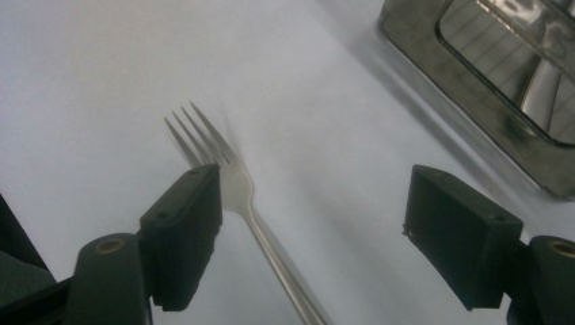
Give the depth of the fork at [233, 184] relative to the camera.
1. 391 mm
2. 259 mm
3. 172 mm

3

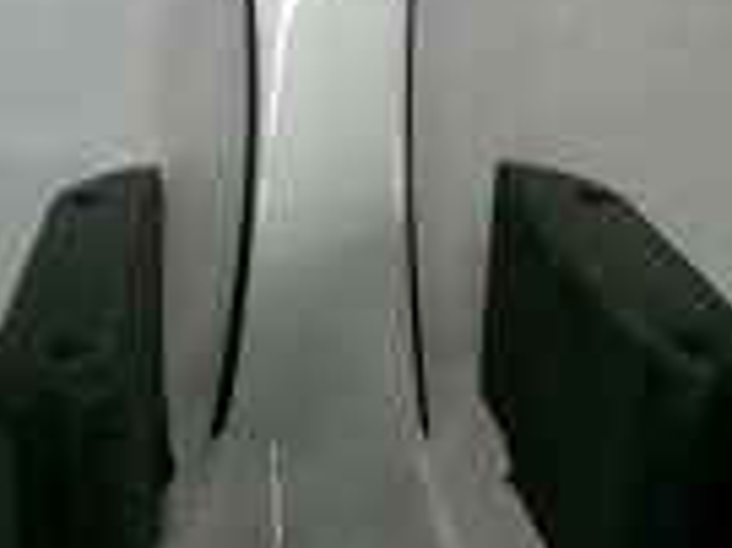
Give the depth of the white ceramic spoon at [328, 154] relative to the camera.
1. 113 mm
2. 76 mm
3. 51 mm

1

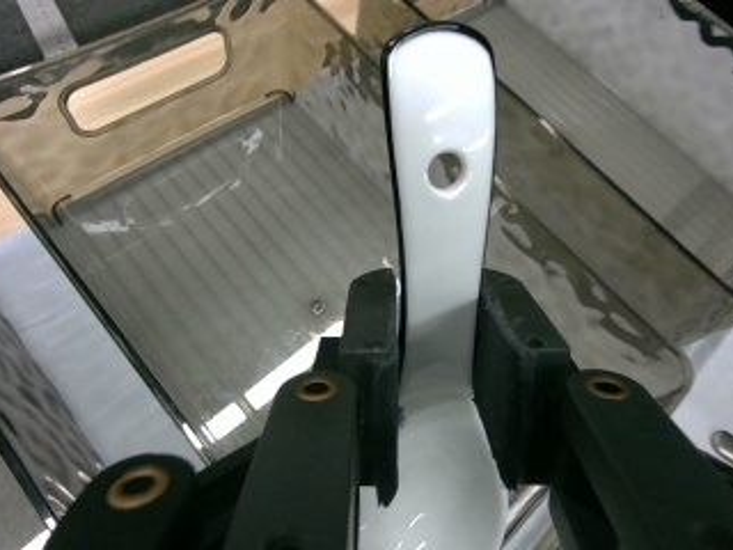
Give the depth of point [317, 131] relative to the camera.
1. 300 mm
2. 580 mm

1

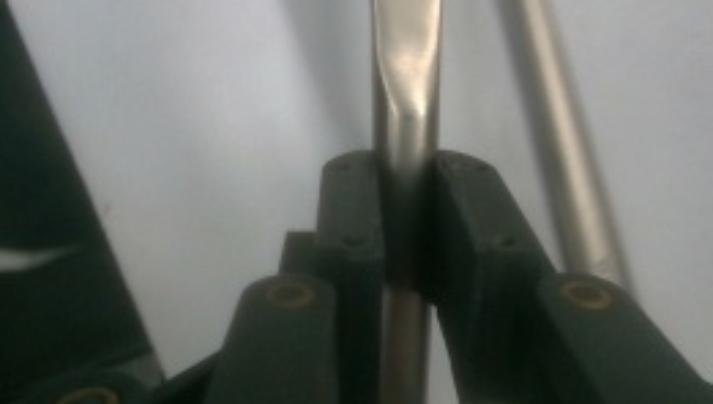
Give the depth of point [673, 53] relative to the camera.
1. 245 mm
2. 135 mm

2

